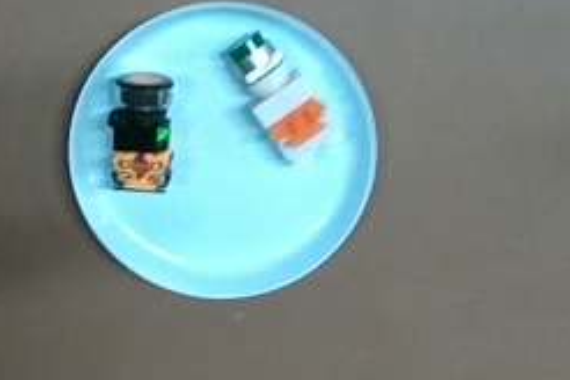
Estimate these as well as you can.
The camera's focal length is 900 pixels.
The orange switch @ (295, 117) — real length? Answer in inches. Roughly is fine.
3 in
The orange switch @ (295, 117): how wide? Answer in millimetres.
35 mm
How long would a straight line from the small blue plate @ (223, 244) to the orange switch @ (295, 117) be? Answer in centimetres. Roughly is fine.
10 cm
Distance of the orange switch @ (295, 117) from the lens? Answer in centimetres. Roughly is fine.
52 cm
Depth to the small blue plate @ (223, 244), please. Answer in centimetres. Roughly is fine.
57 cm
